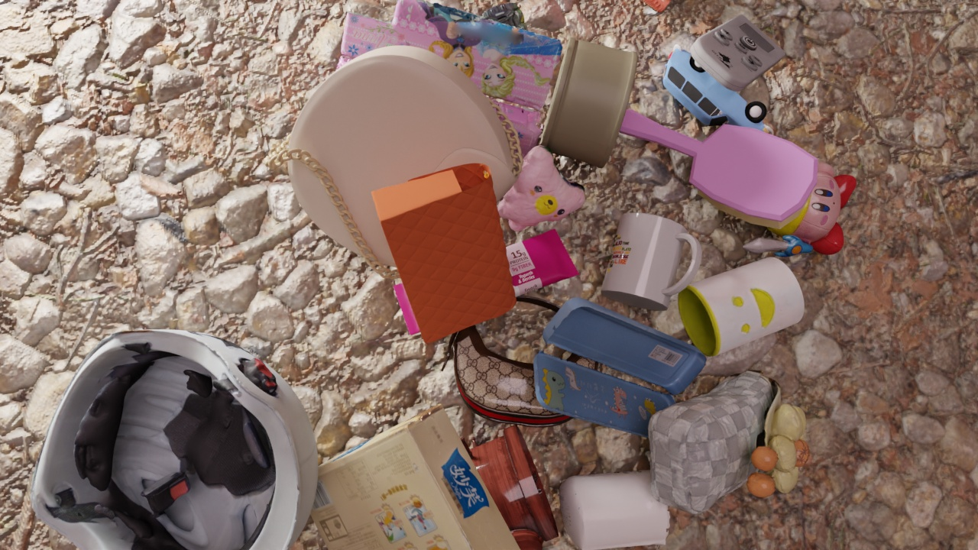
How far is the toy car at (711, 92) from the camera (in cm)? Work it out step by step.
Edges: (667, 60), (770, 131)
Physical span ≈ 14.4 cm
Apparent span = √((770 - 667)² + (131 - 60)²) = 125 px
Focal length ≈ 700 px
Depth = focal length · physical span / apparent span = 700 · 14.4 / 125 = 80.6 cm
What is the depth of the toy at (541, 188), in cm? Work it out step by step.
Edges: (500, 216), (555, 165)
Physical span ≈ 8.4 cm
Apparent span = √((555 - 500)² + (216 - 165)²) = 75 px
Depth = focal length · physical span / apparent span = 700 · 8.4 / 75 = 78.4 cm
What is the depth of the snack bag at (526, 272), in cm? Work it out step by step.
Edges: (400, 310), (567, 253)
Physical span ≈ 19.6 cm
Apparent span = √((567 - 400)² + (310 - 253)²) = 176 px
Depth = focal length · physical span / apparent span = 700 · 19.6 / 176 = 78.0 cm
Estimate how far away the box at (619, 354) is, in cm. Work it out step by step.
Edges: (545, 327), (686, 388)
Physical span ≈ 16.0 cm
Apparent span = √((686 - 545)² + (388 - 327)²) = 154 px
Depth = focal length · physical span / apparent span = 700 · 16.0 / 154 = 72.7 cm
